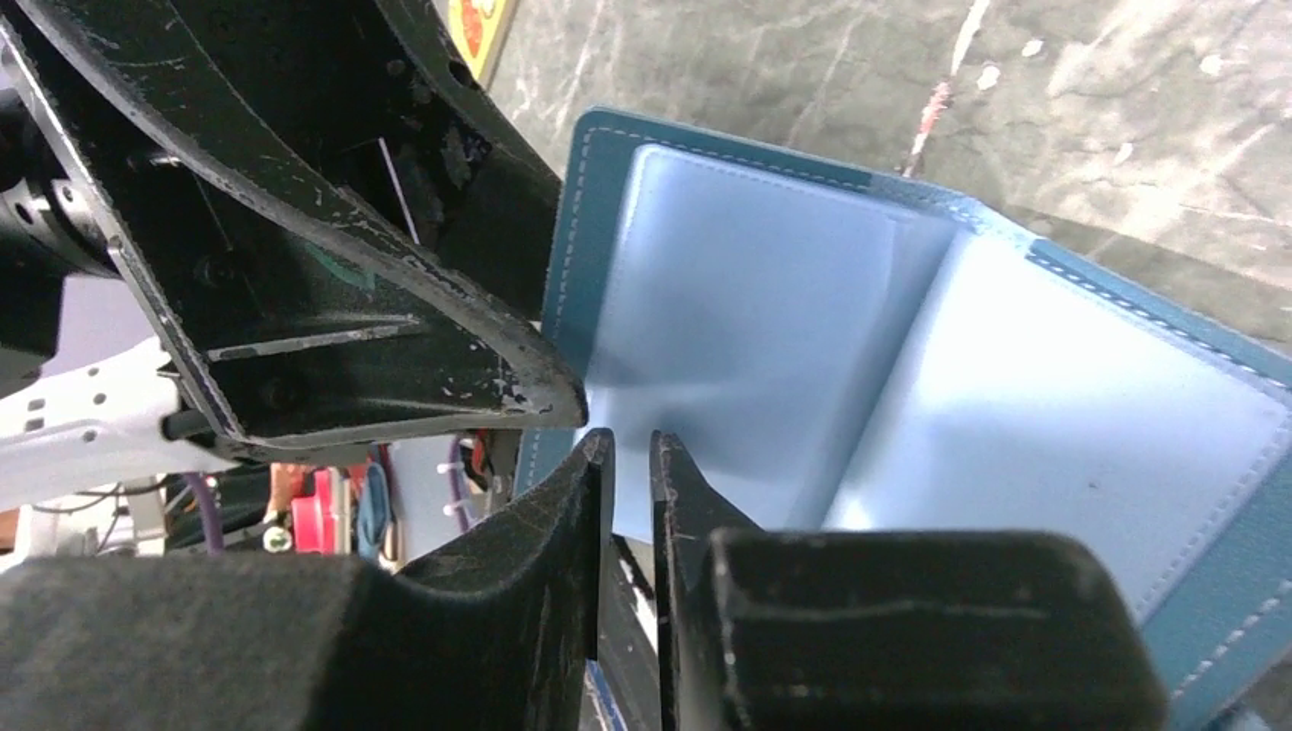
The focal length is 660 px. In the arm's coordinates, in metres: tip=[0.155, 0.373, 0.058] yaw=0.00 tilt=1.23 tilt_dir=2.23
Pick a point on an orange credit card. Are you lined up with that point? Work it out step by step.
Orange credit card: at (477, 41)
Going straight down, the gripper lands at: (632, 445)
Error right in the picture ≈ -0.256 m
Error up in the picture ≈ 0.199 m
Picture right, in the arm's axes = (cos(yaw), sin(yaw)) = (cos(0.00), sin(0.00)) = (1.000, 0.000)
Picture up, in the arm's axes = (-sin(yaw), cos(yaw)) = (0.000, 1.000)
Move = error right × picture right + error up × picture up = -0.256 × (1.000, 0.000) + 0.199 × (0.000, 1.000) = (-0.256, 0.199) m
New position = tip + move = (0.155, 0.373) + (-0.256, 0.199) = (-0.101, 0.572) m
Distance to move = √((-0.256)² + 0.199²) = 0.324 m
Lined up (within 0.02 m)? 0.324 ≥ 0.02, so no
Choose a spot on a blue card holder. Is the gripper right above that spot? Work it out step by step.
Blue card holder: at (908, 373)
Going straight down, the gripper lands at: (632, 445)
Error right in the picture ≈ 0.041 m
Error up in the picture ≈ 0.017 m
Picture right, in the arm's axes = (cos(yaw), sin(yaw)) = (cos(0.00), sin(0.00)) = (1.000, 0.000)
Picture up, in the arm's axes = (-sin(yaw), cos(yaw)) = (0.000, 1.000)
Move = error right × picture right + error up × picture up = 0.041 × (1.000, 0.000) + 0.017 × (0.000, 1.000) = (0.041, 0.017) m
New position = tip + move = (0.155, 0.373) + (0.041, 0.017) = (0.196, 0.390) m
Distance to move = √(0.041² + 0.017²) = 0.044 m
Lined up (within 0.02 m)? 0.044 ≥ 0.02, so no
